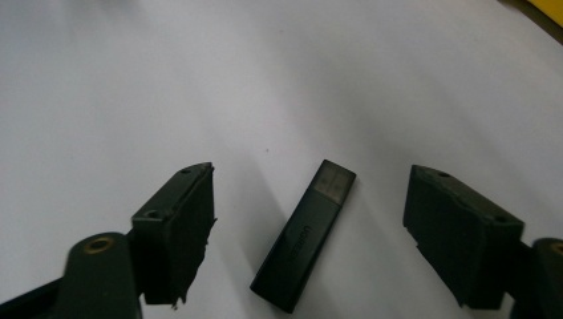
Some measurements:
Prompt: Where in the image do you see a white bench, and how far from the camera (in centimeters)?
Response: (199, 80), 15.8 cm

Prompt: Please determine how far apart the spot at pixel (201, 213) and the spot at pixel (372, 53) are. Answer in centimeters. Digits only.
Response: 12.5

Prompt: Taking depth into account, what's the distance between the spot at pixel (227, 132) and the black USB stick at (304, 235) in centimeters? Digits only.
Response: 6.4

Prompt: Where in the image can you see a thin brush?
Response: not found

